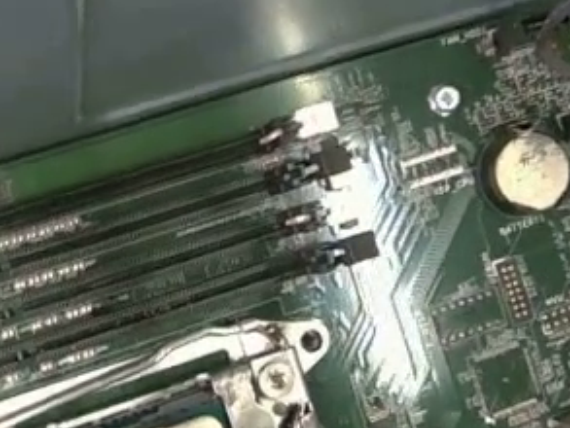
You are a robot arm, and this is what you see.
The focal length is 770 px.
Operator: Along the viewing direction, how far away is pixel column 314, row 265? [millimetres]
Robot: About 186 mm.
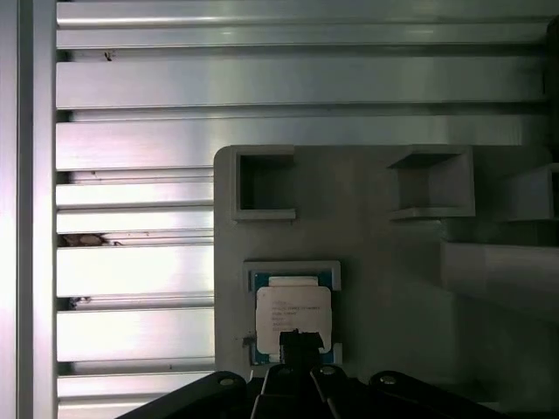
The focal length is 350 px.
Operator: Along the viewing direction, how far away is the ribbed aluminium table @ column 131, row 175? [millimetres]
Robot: About 220 mm.
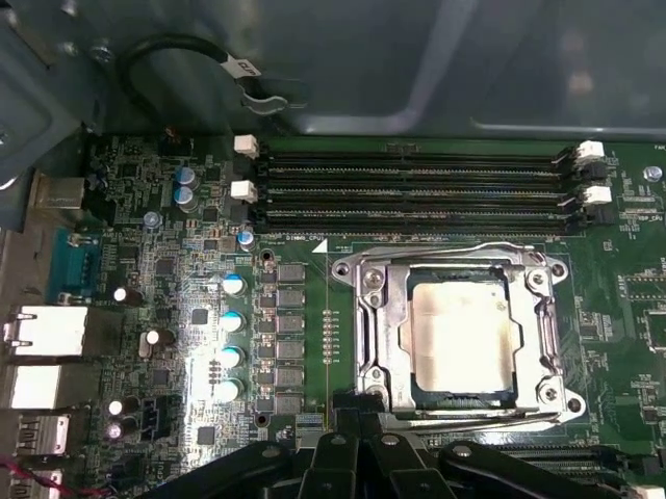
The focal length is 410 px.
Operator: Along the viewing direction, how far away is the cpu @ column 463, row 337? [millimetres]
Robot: About 166 mm.
